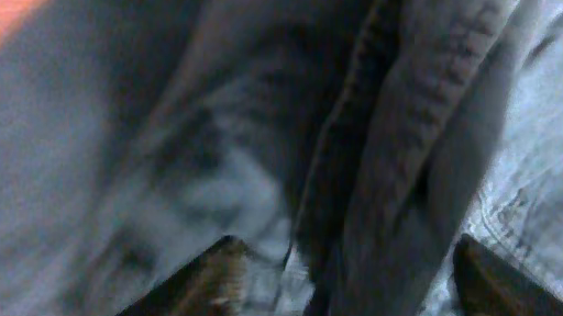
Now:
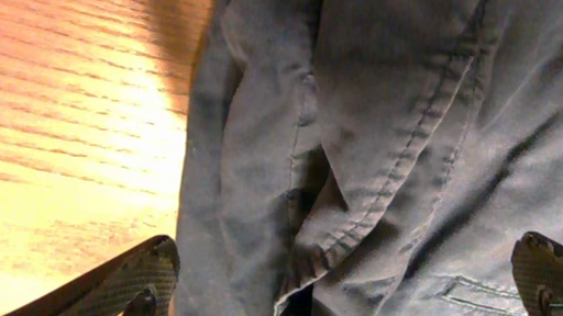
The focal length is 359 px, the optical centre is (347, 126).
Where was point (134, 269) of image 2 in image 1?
on the gripper
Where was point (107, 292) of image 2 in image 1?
on the gripper
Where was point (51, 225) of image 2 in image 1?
out of view
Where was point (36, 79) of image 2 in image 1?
out of view
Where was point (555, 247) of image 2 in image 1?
on the gripper
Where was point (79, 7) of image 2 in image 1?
out of view
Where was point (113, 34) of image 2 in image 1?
out of view
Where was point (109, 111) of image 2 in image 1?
out of view
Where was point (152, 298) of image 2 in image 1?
on the gripper
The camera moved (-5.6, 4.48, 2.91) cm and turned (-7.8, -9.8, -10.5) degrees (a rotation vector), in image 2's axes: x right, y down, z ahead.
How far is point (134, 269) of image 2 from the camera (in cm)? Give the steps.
In image 1: it moves with the camera, so can't triangulate
Estimated depth ≈ 7.7 cm
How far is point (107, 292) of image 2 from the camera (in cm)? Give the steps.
In image 1: it moves with the camera, so can't triangulate
Estimated depth ≈ 6.8 cm
